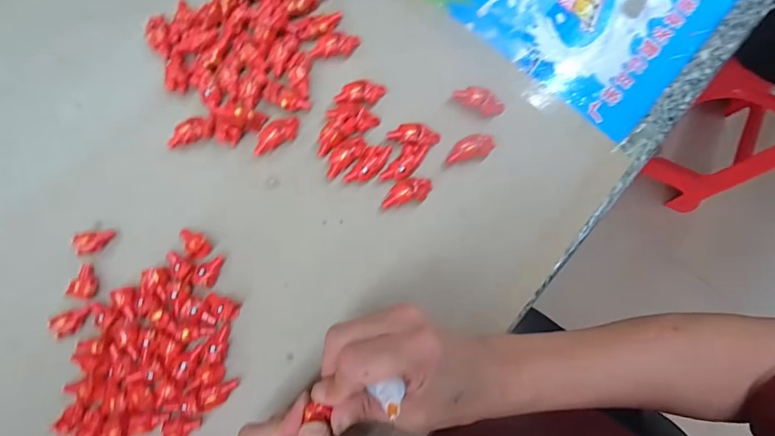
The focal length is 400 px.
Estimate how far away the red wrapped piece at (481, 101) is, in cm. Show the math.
Edge pixels: (457, 89), (501, 113)
Actual span ≈ 4.1 cm
Span in the image = sqrt((501 - 457)^2 + (113 - 89)^2) = 50 px
Depth = focal length * actual span / span in the image = 400 * 4.1 / 50 = 32.8 cm
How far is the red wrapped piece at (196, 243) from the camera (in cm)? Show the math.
Edge pixels: (182, 244), (212, 244)
Actual span ≈ 2.2 cm
Span in the image = 212 - 182 = 30 px
Depth = focal length * actual span / span in the image = 400 * 2.2 / 30 = 29.3 cm
